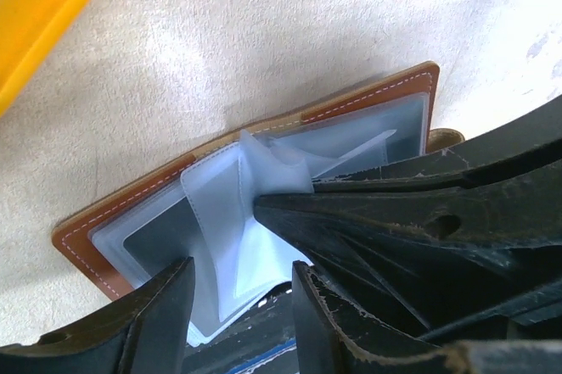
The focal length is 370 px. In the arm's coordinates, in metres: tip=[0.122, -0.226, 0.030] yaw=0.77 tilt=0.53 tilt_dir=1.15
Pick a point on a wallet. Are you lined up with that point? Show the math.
Wallet: at (177, 215)
Spot straight below the gripper: (226, 244)
Offset right in the picture ≈ -0.019 m
Offset up in the picture ≈ 0.022 m
Picture right, in the arm's axes = (cos(yaw), sin(yaw)) = (cos(0.77), sin(0.77)) = (0.718, 0.696)
Picture up, in the arm's axes = (-sin(yaw), cos(yaw)) = (-0.696, 0.718)
Move = offset right × picture right + offset up × picture up = -0.019 × (0.718, 0.696) + 0.022 × (-0.696, 0.718) = (-0.029, 0.003) m
Target = tip + move = (0.122, -0.226) + (-0.029, 0.003) = (0.093, -0.223) m
Distance to move = √((-0.029)² + 0.003²) = 0.029 m
Lined up (within 0.02 m)? 0.029 ≥ 0.02, so no
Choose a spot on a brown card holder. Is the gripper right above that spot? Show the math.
Brown card holder: at (413, 80)
Spot straight below the gripper: (226, 244)
Offset right in the picture ≈ 0.091 m
Offset up in the picture ≈ 0.058 m
Picture right, in the arm's axes = (cos(yaw), sin(yaw)) = (cos(0.77), sin(0.77)) = (0.718, 0.696)
Picture up, in the arm's axes = (-sin(yaw), cos(yaw)) = (-0.696, 0.718)
Move = offset right × picture right + offset up × picture up = 0.091 × (0.718, 0.696) + 0.058 × (-0.696, 0.718) = (0.025, 0.105) m
Target = tip + move = (0.122, -0.226) + (0.025, 0.105) = (0.147, -0.121) m
Distance to move = √(0.025² + 0.105²) = 0.108 m
Lined up (within 0.02 m)? 0.108 ≥ 0.02, so no
